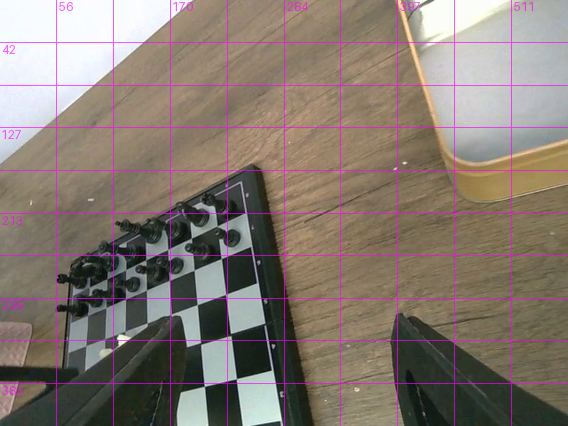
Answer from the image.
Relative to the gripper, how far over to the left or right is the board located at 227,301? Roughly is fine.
49 mm to the left
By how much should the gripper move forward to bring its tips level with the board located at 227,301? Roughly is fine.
155 mm
